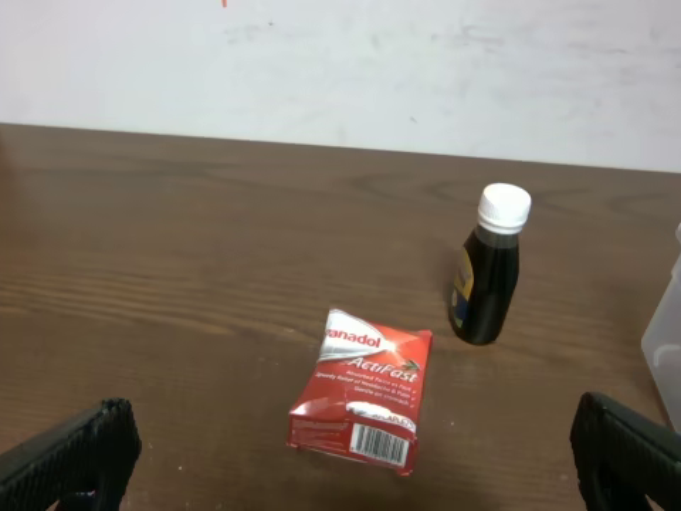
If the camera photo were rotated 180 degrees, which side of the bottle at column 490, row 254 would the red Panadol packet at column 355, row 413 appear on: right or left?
right
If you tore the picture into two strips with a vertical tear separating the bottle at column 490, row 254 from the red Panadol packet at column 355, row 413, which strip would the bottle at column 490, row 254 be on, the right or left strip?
right
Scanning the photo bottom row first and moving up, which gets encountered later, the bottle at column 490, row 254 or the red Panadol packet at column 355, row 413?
the bottle
